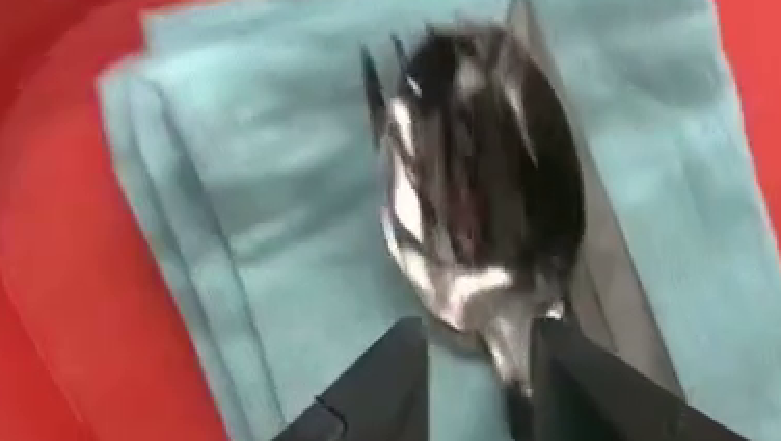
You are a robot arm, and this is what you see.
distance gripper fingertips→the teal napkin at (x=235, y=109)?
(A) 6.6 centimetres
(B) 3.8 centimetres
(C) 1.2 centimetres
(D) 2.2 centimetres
A

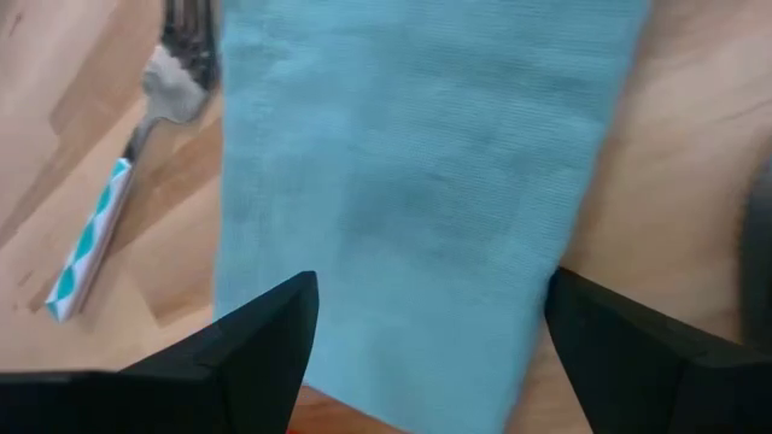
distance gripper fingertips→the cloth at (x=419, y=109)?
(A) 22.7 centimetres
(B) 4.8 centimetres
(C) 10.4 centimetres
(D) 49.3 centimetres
B

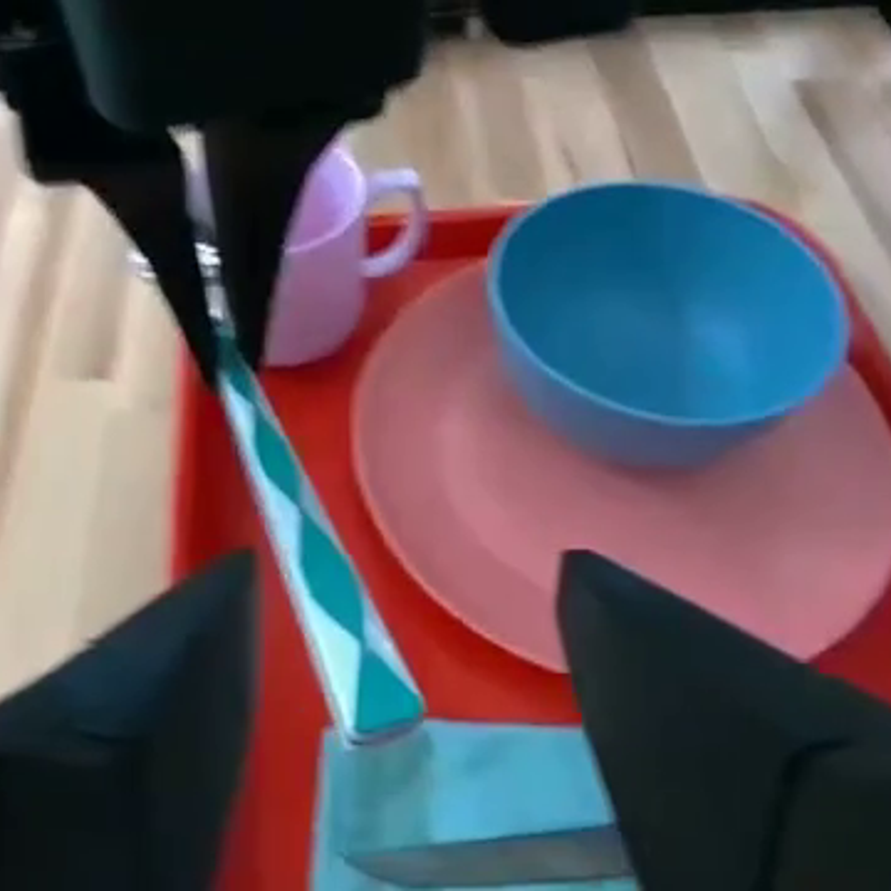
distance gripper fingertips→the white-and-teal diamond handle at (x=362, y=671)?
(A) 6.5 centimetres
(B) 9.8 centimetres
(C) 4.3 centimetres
C

